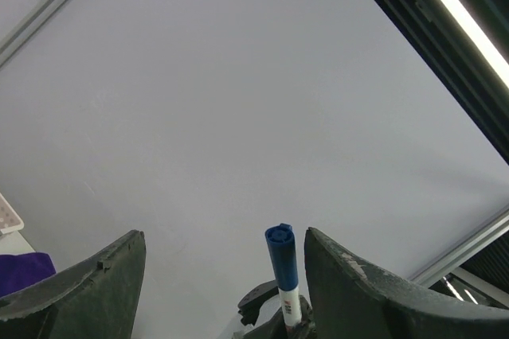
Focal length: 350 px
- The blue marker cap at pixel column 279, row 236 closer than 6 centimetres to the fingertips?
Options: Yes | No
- Yes
